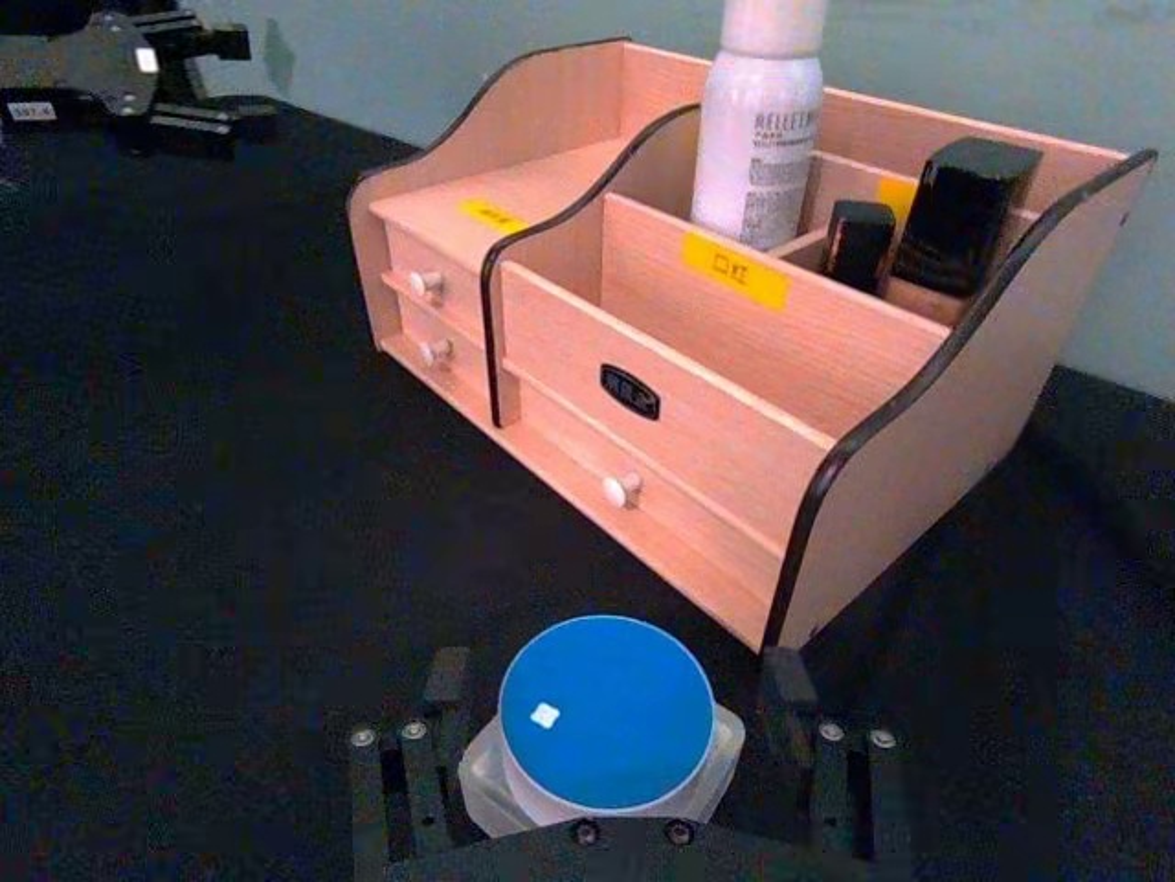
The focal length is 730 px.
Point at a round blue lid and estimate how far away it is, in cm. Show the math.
Pixel: (606, 706)
Endpoints: (502, 712), (713, 712)
Size in pixels = 713 - 502 = 211 px
True size ≈ 5.0 cm
Distance = focal length × true size / size in pixels = 730 × 5.0 / 211 = 17.3 cm
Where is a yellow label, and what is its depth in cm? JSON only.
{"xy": [760, 283], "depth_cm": 26.6}
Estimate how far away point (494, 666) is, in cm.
25.1
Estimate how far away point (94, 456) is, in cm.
33.6
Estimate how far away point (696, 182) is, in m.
0.294
